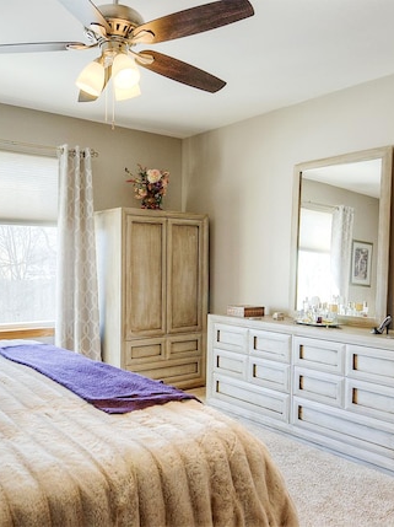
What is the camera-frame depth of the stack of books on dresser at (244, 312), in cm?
393.2
